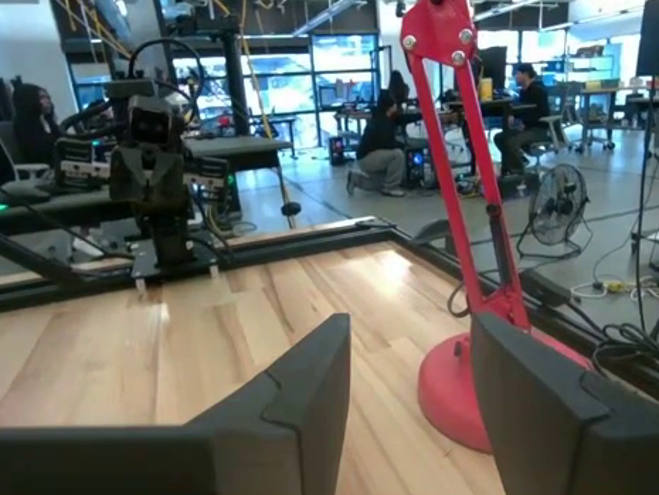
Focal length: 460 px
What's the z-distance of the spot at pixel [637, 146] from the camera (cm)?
564.8 cm
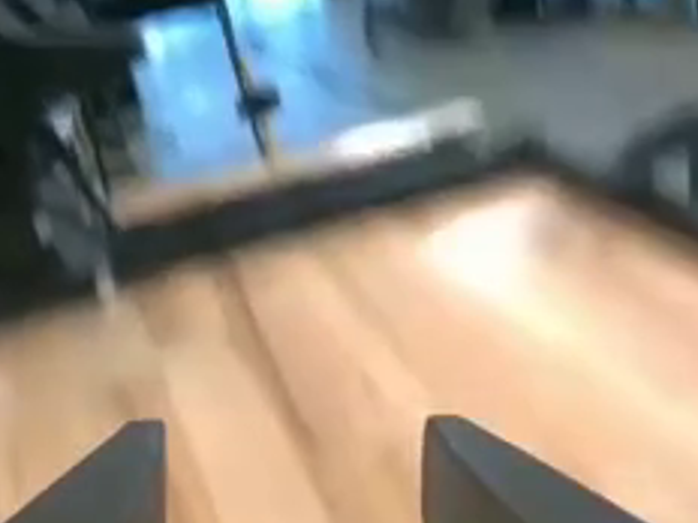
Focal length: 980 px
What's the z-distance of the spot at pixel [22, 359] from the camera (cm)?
55.7 cm
